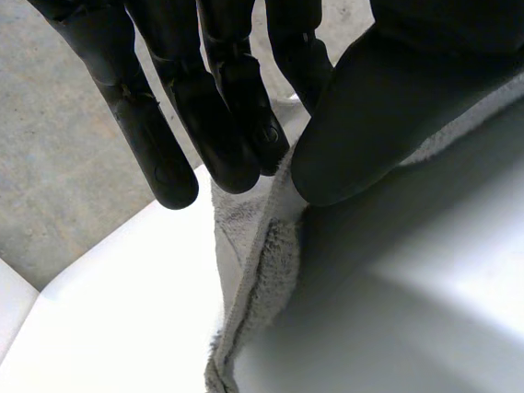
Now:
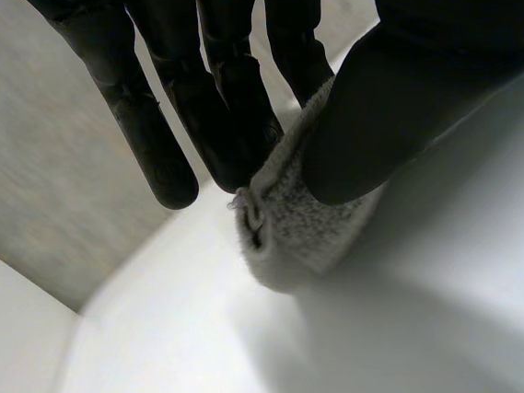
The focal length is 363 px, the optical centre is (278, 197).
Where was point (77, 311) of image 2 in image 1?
[40, 289]
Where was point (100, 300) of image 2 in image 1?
[64, 279]
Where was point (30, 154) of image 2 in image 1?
[9, 122]
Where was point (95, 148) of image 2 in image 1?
[77, 124]
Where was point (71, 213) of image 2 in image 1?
[44, 188]
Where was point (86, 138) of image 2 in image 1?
[69, 113]
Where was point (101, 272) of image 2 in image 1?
[69, 251]
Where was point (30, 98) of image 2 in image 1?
[15, 66]
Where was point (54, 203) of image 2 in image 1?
[28, 176]
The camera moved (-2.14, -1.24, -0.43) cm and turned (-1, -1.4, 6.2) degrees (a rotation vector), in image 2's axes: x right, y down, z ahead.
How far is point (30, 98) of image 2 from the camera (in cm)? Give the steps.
In image 1: (15, 66)
Lens distortion: small
Corrected for the turn = (15, 66) rotated by (1, 1.4, -6.2) degrees = (14, 90)
Parallax in x = 14 - 30 = -16 px
Pixels from centre = 14 - 278 = -264 px
Depth = (focal length * move right - pixels from centre * move ahead) / parallax = (363 * (-2.14) - (-264) * (-0.43)) / (-16) = (-776.82 - 113.52) / (-16) = -890.34 / (-16) = 55.6 cm
